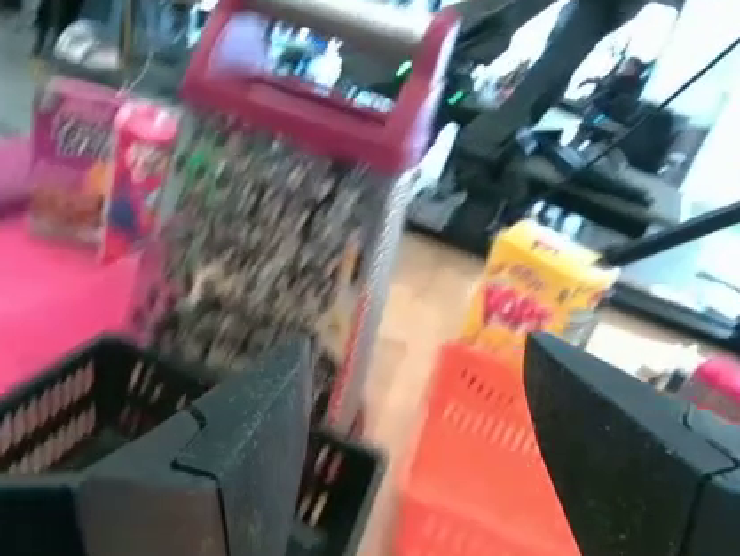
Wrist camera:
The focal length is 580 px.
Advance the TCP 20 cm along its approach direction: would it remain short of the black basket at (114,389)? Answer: no
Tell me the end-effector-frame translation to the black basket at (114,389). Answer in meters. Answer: Go 0.137 m left, 0.110 m down and 0.154 m forward.
